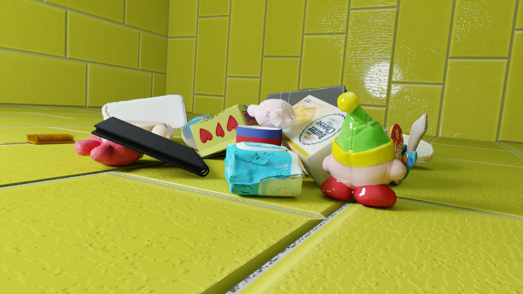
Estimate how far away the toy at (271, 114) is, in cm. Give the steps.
Edge pixels: (247, 111), (295, 114)
Actual size ≈ 7.8 cm
Apparent size = √((295 - 247)² + (114 - 111)²) = 48 px
Focal length ≈ 370 px
Distance from the camera = focal length × actual size / apparent size = 370 × 7.8 / 48 = 60.1 cm
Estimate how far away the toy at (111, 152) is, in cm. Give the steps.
Edge pixels: (78, 141), (134, 162)
Actual size ≈ 9.5 cm
Apparent size = √((134 - 78)² + (162 - 141)²) = 60 px
Distance from the camera = focal length × actual size / apparent size = 370 × 9.5 / 60 = 58.6 cm
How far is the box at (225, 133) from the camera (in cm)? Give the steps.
Edge pixels: (196, 144), (254, 118)
Actual size ≈ 13.8 cm
Apparent size = √((254 - 196)² + (144 - 118)²) = 64 px
Distance from the camera = focal length × actual size / apparent size = 370 × 13.8 / 64 = 79.8 cm
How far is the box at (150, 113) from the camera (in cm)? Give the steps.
Edge pixels: (103, 119), (185, 108)
Actual size ≈ 21.4 cm
Apparent size = √((185 - 103)² + (119 - 108)²) = 83 px
Distance from the camera = focal length × actual size / apparent size = 370 × 21.4 / 83 = 95.4 cm
